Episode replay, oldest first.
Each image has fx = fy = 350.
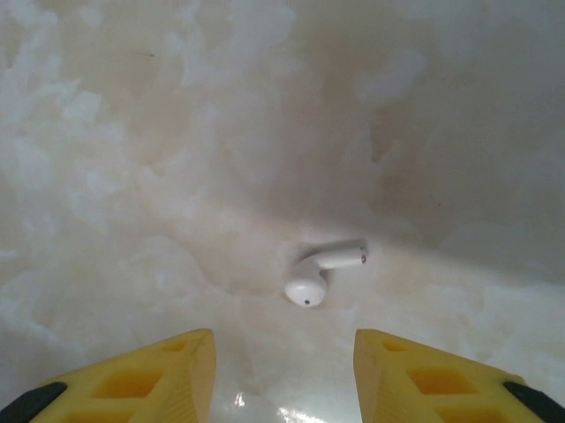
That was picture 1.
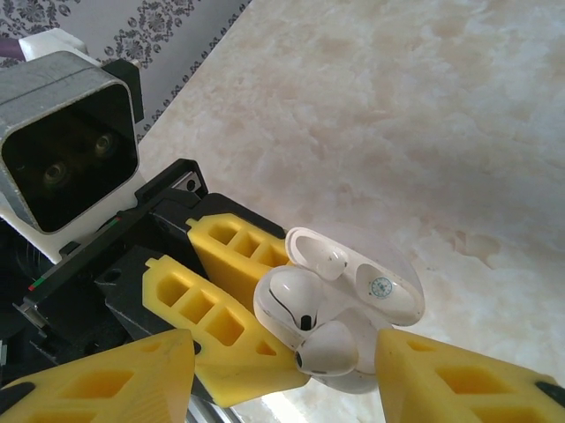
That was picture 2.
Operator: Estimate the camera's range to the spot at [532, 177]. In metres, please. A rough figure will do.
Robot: Approx. 0.32 m
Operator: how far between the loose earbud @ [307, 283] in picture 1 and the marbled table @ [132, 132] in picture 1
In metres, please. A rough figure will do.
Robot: Approx. 0.10 m
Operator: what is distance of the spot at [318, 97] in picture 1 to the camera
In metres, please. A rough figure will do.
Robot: Approx. 0.13 m
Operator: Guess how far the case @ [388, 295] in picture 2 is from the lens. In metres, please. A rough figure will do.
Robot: Approx. 0.10 m
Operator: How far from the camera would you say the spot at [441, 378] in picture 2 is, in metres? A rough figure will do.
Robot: Approx. 0.07 m
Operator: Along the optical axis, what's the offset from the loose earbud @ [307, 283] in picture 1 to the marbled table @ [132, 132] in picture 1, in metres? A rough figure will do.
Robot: Approx. 0.02 m
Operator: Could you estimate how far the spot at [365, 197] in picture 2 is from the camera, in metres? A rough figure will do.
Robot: Approx. 0.39 m
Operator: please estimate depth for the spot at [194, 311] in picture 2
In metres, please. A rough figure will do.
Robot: Approx. 0.12 m
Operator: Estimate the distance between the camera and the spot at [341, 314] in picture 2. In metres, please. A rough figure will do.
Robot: Approx. 0.11 m
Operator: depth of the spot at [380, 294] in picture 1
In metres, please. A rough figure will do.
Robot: Approx. 0.13 m
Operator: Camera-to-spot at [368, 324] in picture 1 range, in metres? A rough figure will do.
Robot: Approx. 0.13 m
